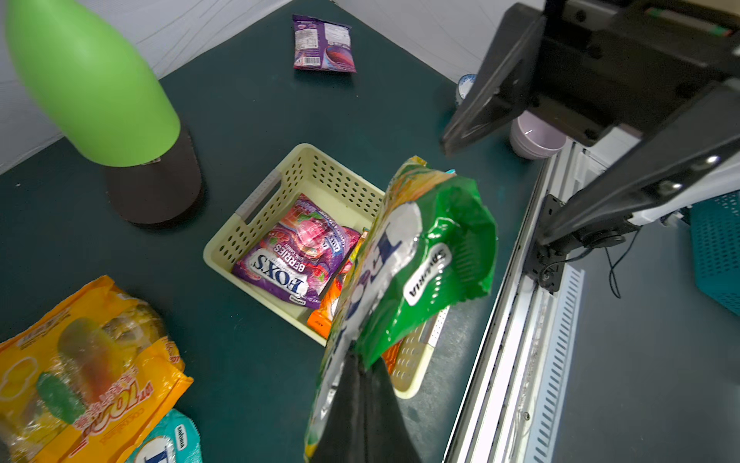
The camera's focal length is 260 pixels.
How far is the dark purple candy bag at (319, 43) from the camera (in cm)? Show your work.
Real size ≈ 12.1 cm
Edge pixels: (295, 42), (350, 46)
Size in pixels = √((350 − 295)² + (46 − 42)²) = 55 px
Depth = focal length × real size / size in pixels = 260 × 12.1 / 55 = 57.2 cm
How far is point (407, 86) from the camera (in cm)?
60.2
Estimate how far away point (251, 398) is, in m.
0.324
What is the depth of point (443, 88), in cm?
62.7
